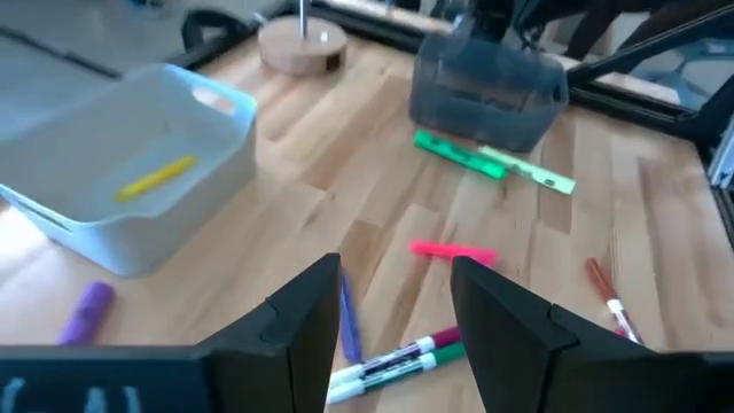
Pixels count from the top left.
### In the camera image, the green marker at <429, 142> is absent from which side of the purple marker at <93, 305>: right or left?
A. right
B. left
B

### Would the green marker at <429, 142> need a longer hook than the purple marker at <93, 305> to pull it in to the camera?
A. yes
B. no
A

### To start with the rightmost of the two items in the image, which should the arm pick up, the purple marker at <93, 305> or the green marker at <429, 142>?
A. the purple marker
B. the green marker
B

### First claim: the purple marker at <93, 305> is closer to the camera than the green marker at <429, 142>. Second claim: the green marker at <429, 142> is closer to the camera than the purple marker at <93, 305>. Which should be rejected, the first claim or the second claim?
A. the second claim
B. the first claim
A

